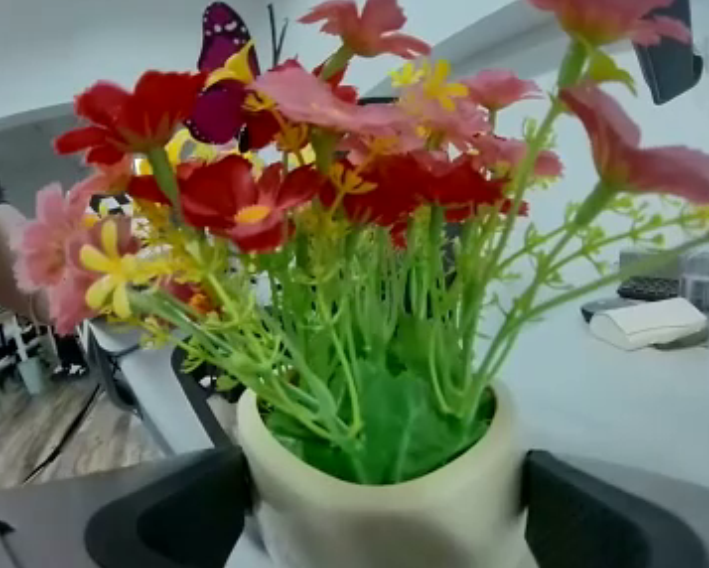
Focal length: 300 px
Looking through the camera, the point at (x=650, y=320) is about 27 centimetres away.
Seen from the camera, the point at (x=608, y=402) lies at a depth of 19 centimetres.
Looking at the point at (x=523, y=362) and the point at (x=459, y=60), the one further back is the point at (x=459, y=60).
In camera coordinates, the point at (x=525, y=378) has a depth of 26 centimetres.
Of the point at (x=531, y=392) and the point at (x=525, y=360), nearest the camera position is the point at (x=531, y=392).
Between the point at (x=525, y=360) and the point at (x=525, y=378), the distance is 4 centimetres.
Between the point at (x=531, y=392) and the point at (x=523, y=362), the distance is 6 centimetres.
